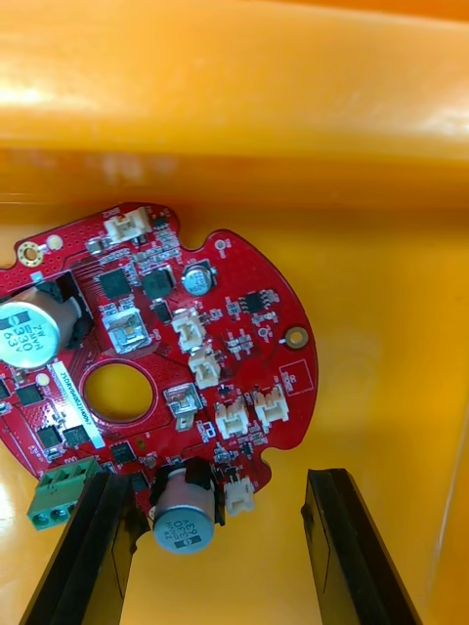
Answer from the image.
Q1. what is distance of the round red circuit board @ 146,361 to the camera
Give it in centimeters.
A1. Its depth is about 10.2 centimeters.

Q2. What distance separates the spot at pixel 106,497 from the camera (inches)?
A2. It's 3.5 inches away.

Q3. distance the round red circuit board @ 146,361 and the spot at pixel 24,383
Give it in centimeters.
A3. Around 3.2 centimeters.

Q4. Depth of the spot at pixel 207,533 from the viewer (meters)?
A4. It's about 0.096 meters away.

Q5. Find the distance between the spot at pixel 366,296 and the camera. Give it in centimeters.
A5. Around 11.7 centimeters.

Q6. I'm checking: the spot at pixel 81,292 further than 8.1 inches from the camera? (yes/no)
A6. no

